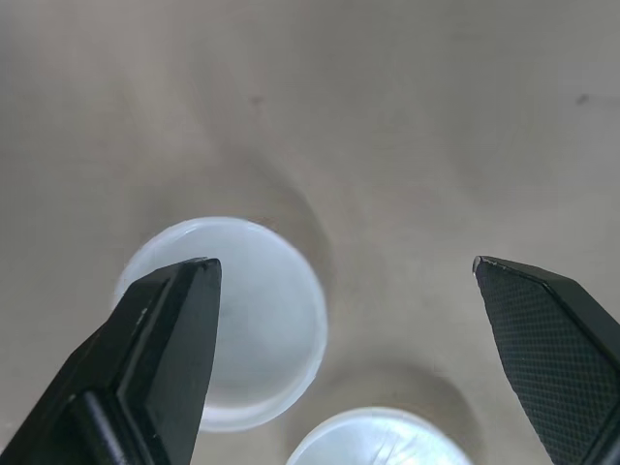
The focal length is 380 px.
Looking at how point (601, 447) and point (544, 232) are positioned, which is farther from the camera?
point (544, 232)

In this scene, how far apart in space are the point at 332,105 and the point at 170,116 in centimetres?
5.1

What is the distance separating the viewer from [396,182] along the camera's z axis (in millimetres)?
116

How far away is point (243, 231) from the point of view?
117 millimetres

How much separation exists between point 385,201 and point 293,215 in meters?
0.03

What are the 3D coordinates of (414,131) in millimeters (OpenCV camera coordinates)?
(32, -32, 115)

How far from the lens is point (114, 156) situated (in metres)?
0.12

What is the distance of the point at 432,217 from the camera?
11.5 centimetres

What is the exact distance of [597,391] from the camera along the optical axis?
6.0 cm

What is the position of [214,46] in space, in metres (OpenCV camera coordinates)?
(-0.030, -0.059, 0.119)

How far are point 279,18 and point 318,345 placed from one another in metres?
0.10

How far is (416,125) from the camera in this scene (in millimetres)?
115

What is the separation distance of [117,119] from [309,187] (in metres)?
0.07

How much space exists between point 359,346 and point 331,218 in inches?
1.58

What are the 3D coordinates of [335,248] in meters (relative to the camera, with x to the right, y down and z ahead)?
(0.008, 0.004, 0.117)

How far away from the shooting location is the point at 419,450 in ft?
0.36

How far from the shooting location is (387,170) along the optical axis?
0.12 meters

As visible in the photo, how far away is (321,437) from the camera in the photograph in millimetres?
115

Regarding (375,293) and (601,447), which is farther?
(375,293)

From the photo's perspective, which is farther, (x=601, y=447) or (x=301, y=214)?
(x=301, y=214)

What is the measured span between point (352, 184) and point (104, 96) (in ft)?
0.28
